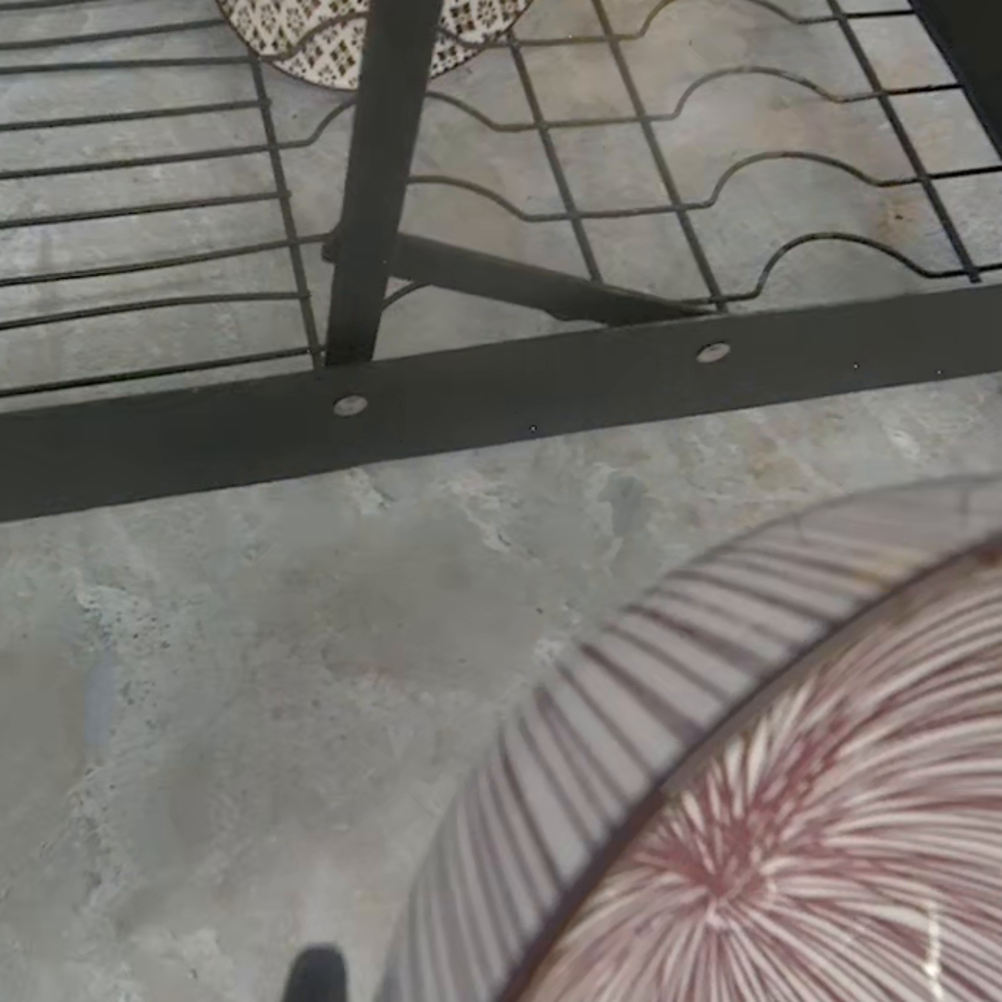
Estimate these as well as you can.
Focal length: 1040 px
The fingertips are 17 cm off the work surface.
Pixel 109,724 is 0 cm above the work surface.
